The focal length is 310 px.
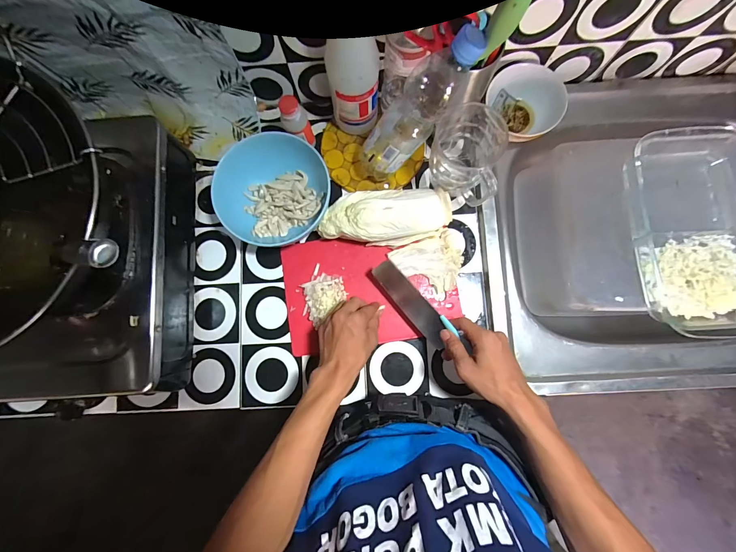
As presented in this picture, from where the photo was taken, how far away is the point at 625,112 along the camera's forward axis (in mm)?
513

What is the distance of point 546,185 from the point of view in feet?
1.651

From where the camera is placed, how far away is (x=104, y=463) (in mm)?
1289

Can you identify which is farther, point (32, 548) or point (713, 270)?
point (32, 548)

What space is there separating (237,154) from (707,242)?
0.700m

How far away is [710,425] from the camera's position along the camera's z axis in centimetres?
117.4

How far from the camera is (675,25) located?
41.8cm

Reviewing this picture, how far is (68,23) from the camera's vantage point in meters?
0.382

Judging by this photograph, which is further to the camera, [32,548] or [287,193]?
[32,548]

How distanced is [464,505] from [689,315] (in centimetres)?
43.0

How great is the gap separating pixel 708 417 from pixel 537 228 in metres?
1.324

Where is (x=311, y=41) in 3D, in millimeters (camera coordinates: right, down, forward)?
(-77, -322, 433)

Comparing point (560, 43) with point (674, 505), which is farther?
point (674, 505)

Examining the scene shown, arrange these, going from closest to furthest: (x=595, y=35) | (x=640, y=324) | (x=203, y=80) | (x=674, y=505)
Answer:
(x=595, y=35), (x=203, y=80), (x=640, y=324), (x=674, y=505)

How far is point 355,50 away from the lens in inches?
14.93

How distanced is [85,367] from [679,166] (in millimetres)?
966

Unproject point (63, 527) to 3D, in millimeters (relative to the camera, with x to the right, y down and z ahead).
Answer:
(-1248, 1034, 1292)

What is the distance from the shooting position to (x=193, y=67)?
18.36 inches

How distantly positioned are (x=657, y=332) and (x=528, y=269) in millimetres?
238

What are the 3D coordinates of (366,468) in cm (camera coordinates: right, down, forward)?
(-0.1, 20.7, 33.8)

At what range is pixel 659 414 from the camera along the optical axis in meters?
1.200

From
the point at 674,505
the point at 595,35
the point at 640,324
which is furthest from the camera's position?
the point at 674,505

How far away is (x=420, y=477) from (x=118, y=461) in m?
1.590
